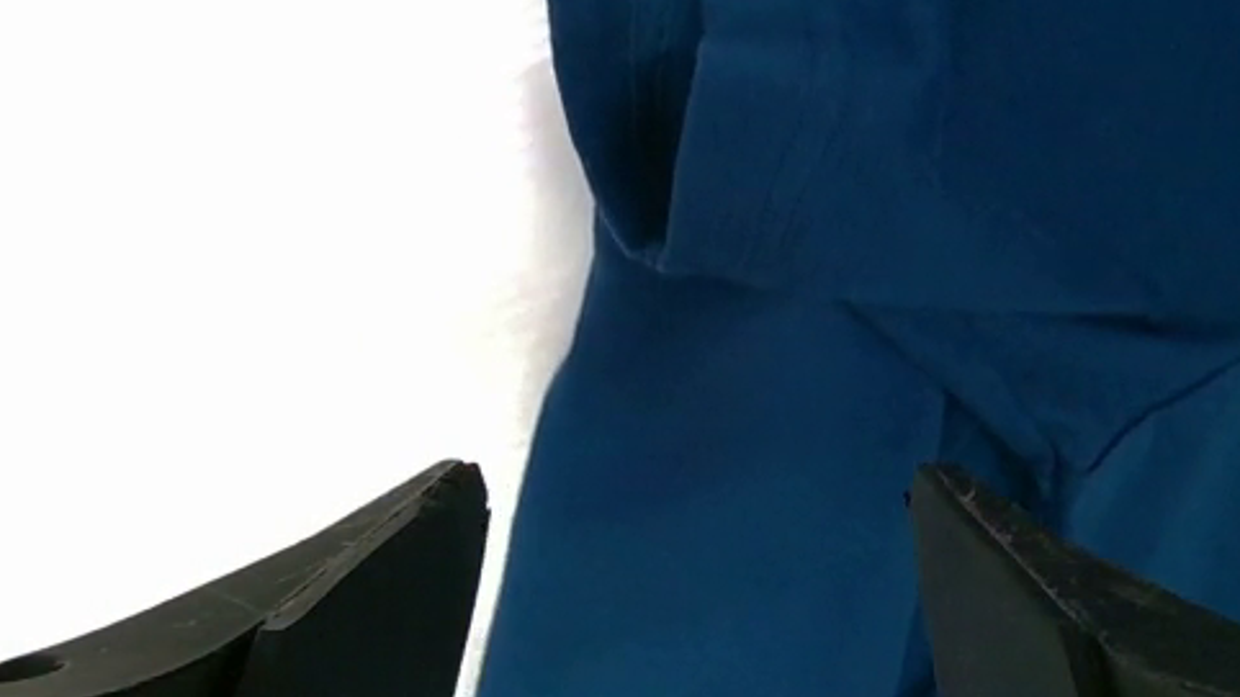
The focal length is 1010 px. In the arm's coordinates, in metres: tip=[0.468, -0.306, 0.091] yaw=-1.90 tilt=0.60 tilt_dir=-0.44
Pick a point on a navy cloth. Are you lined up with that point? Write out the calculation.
Navy cloth: pixel (1063, 106)
Going straight down, the gripper lands at: (686, 363)
Gap right in the picture ≈ 0.074 m
Gap up in the picture ≈ 0.051 m
Picture right, in the arm's axes = (cos(yaw), sin(yaw)) = (cos(-1.90), sin(-1.90)) = (-0.323, -0.946)
Picture up, in the arm's axes = (-sin(yaw), cos(yaw)) = (0.946, -0.323)
Move = gap right * picture right + gap up * picture up = 0.074 * (-0.323, -0.946) + 0.051 * (0.946, -0.323) = (0.024, -0.086) m
New position = tip + move = (0.468, -0.306) + (0.024, -0.086) = (0.492, -0.392) m
Distance to move = sqrt(0.024^2 + (-0.086)^2) = 0.089 m
Lined up (within 0.02 m)? 0.089 >= 0.02, so no
